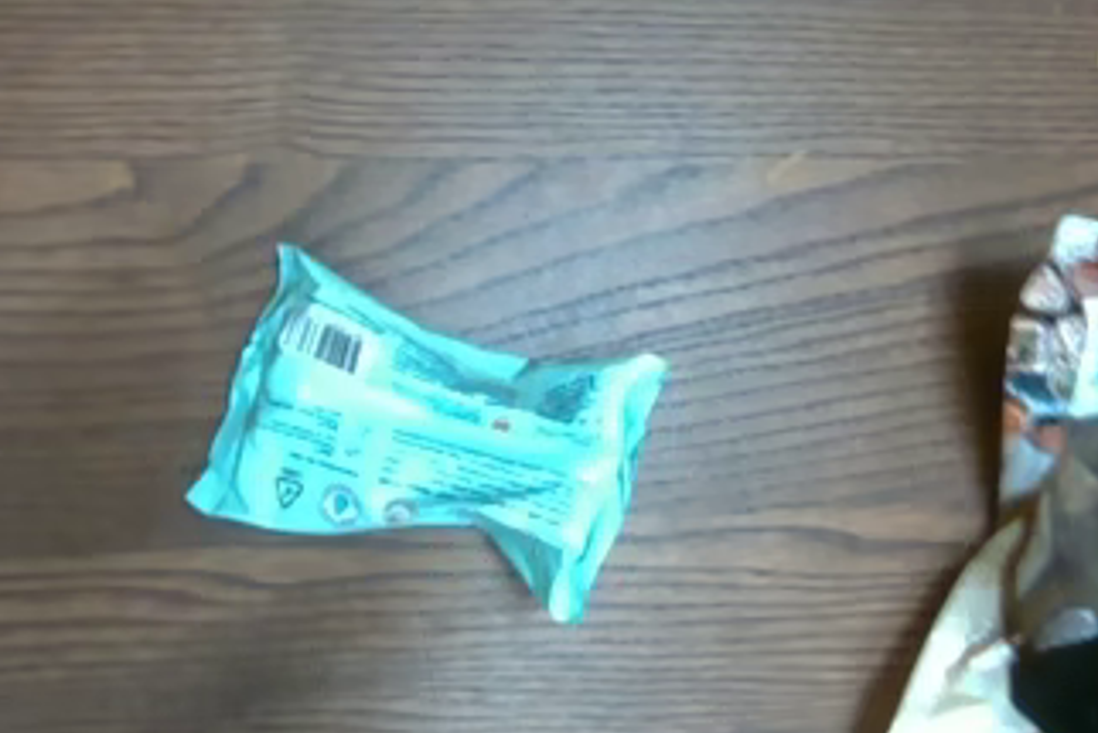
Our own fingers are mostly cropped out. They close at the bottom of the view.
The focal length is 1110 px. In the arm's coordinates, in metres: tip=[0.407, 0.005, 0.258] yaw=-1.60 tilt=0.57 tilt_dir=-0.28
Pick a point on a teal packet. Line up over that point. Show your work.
Teal packet: at (397, 427)
Spot straight below the gripper: (401, 524)
Error right in the image ≈ -0.002 m
Error up in the image ≈ 0.028 m
Image right, in the arm's axes = (cos(yaw), sin(yaw)) = (cos(-1.60), sin(-1.60)) = (-0.029, -1.000)
Image up, in the arm's axes = (-sin(yaw), cos(yaw)) = (1.000, -0.029)
Move = error right * image right + error up * image up = -0.002 * (-0.029, -1.000) + 0.028 * (1.000, -0.029) = (0.028, 0.001) m
Target = tip + move = (0.407, 0.005) + (0.028, 0.001) = (0.435, 0.006) m
Length of the move = sqrt(0.028^2 + 0.001^2) = 0.028 m
Already lined up (within 0.02 m)? 0.028 >= 0.02, so no
